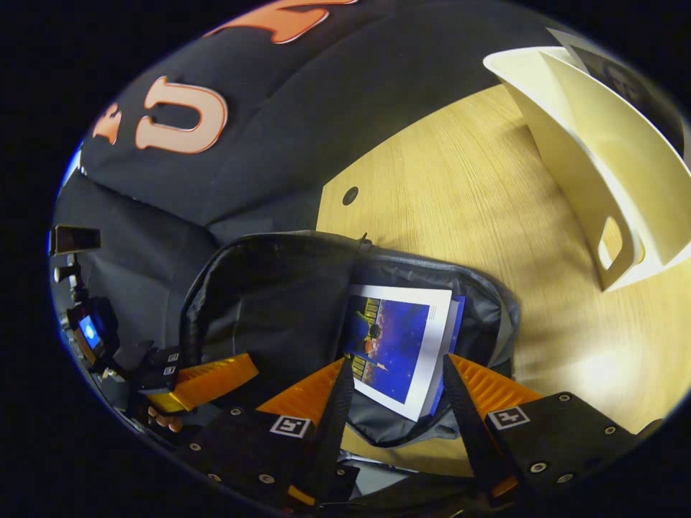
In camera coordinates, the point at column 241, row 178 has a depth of 0.62 meters.
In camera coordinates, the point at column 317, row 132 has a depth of 0.49 meters.
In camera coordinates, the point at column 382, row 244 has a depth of 0.40 meters.
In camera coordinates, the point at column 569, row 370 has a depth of 0.12 meters.
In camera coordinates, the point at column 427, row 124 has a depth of 0.42 meters.
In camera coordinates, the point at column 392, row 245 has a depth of 0.38 meters.
